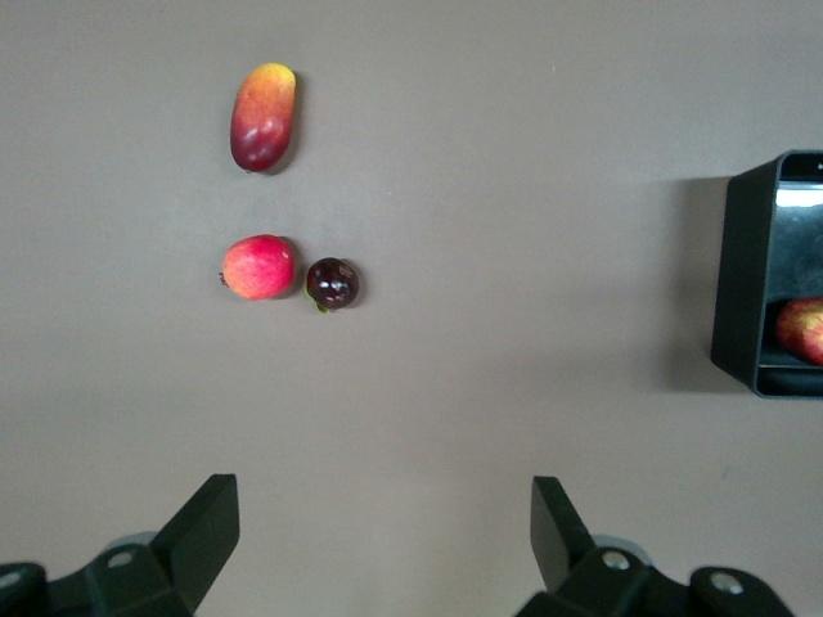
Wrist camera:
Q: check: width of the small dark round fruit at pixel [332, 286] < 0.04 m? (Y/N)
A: N.
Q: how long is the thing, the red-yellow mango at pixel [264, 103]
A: About 0.117 m.
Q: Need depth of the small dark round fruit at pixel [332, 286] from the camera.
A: About 0.558 m.
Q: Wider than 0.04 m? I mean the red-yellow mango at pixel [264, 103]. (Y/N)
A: Y.
